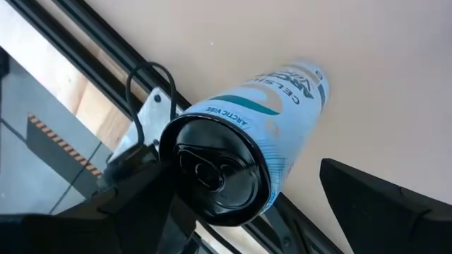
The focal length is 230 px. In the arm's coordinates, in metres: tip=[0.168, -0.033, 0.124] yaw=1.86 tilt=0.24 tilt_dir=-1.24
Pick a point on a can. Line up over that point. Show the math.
Can: at (233, 141)
Where the gripper would land: (249, 169)
Error right in the image ≈ -0.004 m
Error up in the image ≈ 0.023 m
Image right, in the arm's axes = (cos(yaw), sin(yaw)) = (cos(1.86), sin(1.86)) = (-0.285, 0.958)
Image up, in the arm's axes = (-sin(yaw), cos(yaw)) = (-0.958, -0.285)
Move = error right × image right + error up × image up = -0.004 × (-0.285, 0.958) + 0.023 × (-0.958, -0.285) = (-0.021, -0.010) m
New position = tip + move = (0.168, -0.033) + (-0.021, -0.010) = (0.147, -0.043) m
Distance to move = √((-0.021)² + (-0.010)²) = 0.023 m
Lined up before moving (within 0.02 m)? 0.023 ≥ 0.02, so no
